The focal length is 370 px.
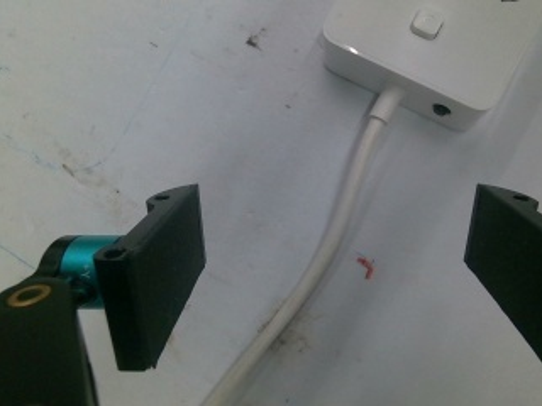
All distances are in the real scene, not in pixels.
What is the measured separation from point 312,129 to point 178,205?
0.374ft

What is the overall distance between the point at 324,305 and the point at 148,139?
0.13 m

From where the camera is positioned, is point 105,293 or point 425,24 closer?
point 105,293

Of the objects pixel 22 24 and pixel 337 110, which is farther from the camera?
pixel 22 24

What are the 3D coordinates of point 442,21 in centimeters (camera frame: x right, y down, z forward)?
(7.7, -8.2, 15.8)

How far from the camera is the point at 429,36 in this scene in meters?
0.16

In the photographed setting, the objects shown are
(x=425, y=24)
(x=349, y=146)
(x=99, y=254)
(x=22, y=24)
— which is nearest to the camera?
(x=99, y=254)

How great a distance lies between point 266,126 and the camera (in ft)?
0.65

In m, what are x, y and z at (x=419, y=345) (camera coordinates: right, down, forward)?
(0.072, 0.069, 0.171)

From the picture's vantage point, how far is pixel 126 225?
0.21 meters

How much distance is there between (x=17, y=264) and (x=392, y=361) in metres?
0.21

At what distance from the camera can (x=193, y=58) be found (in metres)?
0.21

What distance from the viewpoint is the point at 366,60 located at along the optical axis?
0.16 meters

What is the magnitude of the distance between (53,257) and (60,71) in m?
0.18

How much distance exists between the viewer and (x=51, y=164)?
0.723 ft

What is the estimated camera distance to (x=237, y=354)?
0.614 feet

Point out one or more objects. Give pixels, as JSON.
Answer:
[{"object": "white cord", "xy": [342, 229]}]

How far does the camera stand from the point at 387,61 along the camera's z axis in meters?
0.16
